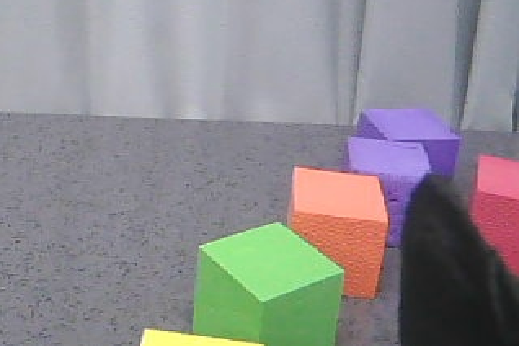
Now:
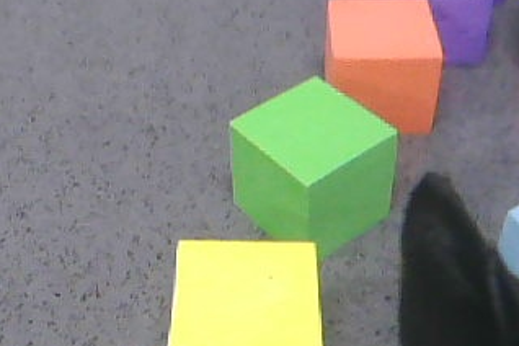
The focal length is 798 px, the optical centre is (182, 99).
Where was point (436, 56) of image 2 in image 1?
[382, 221]
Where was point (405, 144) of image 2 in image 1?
[351, 304]
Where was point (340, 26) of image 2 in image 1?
[302, 188]
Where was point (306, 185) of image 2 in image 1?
[261, 301]
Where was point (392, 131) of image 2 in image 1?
[341, 270]
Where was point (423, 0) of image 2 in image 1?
[375, 178]
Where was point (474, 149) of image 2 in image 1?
hidden
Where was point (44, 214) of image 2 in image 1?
[16, 319]
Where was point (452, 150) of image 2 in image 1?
[392, 313]
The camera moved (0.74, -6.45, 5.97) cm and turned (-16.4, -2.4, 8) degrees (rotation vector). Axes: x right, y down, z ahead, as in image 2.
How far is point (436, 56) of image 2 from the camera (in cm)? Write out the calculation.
Match in image 1: (382, 221)
Lens distortion: small
Without the rotation = (382, 221) rotated by (16.4, 2.4, -8) degrees = (418, -40)
Parallax in y = -40 - 56 = -96 px
Pixels from centre = -40 - 99 = -139 px
Depth = (focal length * move down - pixels from centre * move ahead) / parallax = (798 * (-6.45) - (-139) * 5.97) / (-96) = (-5147.1 - (-829.83)) / (-96) = -4317.27 / (-96) = 45.0 cm
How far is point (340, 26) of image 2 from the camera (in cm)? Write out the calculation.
Match in image 1: (302, 188)
Lens distortion: small
Without the rotation = (302, 188) rotated by (16.4, 2.4, -8) degrees = (333, -62)
Parallax in y = -62 - 26 = -88 px
Pixels from centre = -62 - 99 = -161 px
Depth = (focal length * move down - pixels from centre * move ahead) / parallax = (798 * (-6.45) - (-161) * 5.97) / (-88) = (-5147.1 - (-961.17)) / (-88) = -4185.93 / (-88) = 47.6 cm
